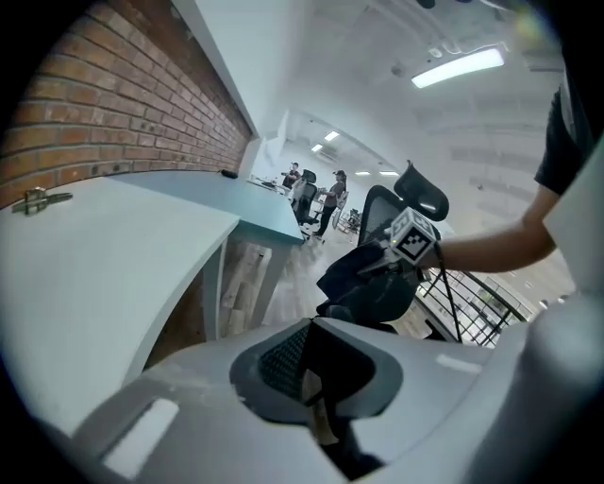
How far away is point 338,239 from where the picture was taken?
3.927 metres

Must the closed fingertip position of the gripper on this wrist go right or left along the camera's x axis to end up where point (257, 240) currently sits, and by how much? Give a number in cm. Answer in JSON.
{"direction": "left", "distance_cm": 16.4}

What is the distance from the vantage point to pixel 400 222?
0.868ft

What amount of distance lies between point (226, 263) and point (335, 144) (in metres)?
4.810

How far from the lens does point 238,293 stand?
1054mm

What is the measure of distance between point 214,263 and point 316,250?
7.472ft

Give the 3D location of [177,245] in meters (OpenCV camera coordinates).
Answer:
(-0.190, -0.004, 0.167)

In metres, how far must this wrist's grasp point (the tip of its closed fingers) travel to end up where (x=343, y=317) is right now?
0.289

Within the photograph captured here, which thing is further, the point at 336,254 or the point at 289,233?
the point at 336,254

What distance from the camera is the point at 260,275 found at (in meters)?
1.364

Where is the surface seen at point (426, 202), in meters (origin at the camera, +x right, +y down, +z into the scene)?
(0.547, -0.208, 0.533)

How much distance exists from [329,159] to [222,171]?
4.294 meters

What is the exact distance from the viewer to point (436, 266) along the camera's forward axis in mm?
254

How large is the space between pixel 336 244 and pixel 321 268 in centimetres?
157.5

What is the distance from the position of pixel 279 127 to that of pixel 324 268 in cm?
227.7

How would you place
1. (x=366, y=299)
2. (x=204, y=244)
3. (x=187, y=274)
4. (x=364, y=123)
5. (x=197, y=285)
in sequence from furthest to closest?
(x=364, y=123), (x=197, y=285), (x=366, y=299), (x=204, y=244), (x=187, y=274)

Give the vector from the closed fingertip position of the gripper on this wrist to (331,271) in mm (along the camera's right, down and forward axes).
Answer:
(56, 11, 264)

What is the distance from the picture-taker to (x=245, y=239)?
423mm

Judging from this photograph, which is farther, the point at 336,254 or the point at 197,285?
the point at 336,254

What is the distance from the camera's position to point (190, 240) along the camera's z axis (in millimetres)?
190

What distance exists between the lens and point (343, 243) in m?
3.856

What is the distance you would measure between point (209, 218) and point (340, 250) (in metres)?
2.976

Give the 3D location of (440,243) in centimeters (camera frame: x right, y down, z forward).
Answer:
(28.1, -0.9, 23.8)

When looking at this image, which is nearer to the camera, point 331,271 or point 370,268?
point 370,268

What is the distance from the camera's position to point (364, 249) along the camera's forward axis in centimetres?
33.0

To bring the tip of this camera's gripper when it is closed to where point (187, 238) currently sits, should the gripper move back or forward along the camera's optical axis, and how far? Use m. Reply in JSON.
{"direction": "forward", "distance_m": 0.079}

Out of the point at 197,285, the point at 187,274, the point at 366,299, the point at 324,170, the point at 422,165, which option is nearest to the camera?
the point at 187,274
